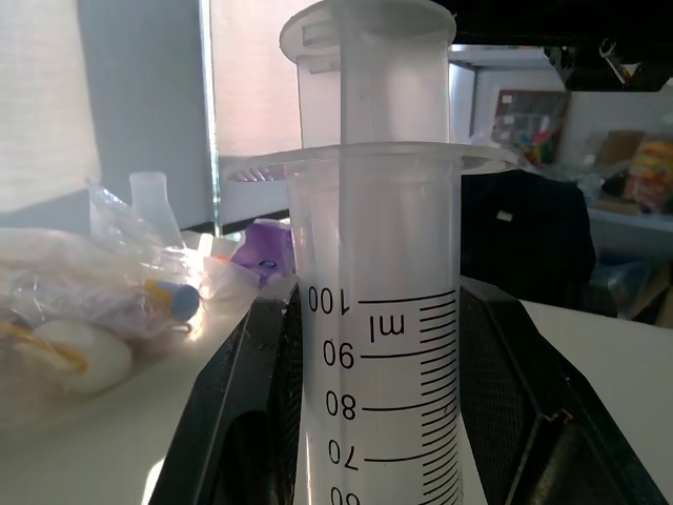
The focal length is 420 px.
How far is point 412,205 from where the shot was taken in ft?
0.26

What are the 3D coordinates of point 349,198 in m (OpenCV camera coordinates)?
(0.003, -0.011, 0.080)

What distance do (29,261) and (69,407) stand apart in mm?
153

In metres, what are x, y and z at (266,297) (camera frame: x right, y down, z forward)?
(-0.014, 0.009, 0.086)

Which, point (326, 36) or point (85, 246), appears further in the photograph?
point (85, 246)

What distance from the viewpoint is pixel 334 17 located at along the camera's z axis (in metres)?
0.08

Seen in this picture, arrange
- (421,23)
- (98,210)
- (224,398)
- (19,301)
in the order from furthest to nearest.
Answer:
(98,210)
(19,301)
(421,23)
(224,398)

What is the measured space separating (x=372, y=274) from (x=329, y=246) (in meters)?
0.01

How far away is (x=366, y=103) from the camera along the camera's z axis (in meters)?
0.08

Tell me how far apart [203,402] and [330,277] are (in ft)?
0.11

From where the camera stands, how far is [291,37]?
0.290 ft

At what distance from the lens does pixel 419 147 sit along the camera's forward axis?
0.08 meters

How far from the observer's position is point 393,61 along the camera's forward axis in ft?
0.27

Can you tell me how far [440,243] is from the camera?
0.274 feet

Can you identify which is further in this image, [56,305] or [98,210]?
[98,210]

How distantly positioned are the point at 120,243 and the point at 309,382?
0.44 meters

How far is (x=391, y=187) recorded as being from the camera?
0.08 meters

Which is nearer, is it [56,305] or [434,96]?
[434,96]

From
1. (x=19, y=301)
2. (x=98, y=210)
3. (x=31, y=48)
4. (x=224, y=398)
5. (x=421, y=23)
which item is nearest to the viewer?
(x=224, y=398)

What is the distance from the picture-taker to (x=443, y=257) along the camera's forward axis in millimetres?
84

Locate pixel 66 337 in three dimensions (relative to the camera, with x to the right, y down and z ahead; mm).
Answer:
(-212, 64, 324)

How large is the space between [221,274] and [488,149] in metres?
0.46
